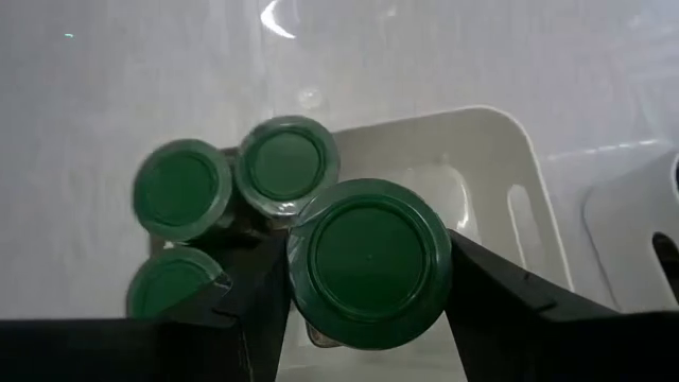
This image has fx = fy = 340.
If you stretched a string from the surface at column 500, row 278 straight to the surface at column 486, row 340, how long would it be?
0.6 inches
If you stretched a string from the surface at column 582, row 287 straight to the surface at column 137, row 155, how long would it be?
13.2 inches
If you stretched a string from the surface at column 518, row 287 straight to the surface at column 45, row 296, how long would it be?
12.7 inches
Along the viewing direction, how far away is the surface at column 582, row 287?
9.0 inches
how much deeper in the frame is the surface at column 45, row 296 than the surface at column 518, row 287
7.3 inches
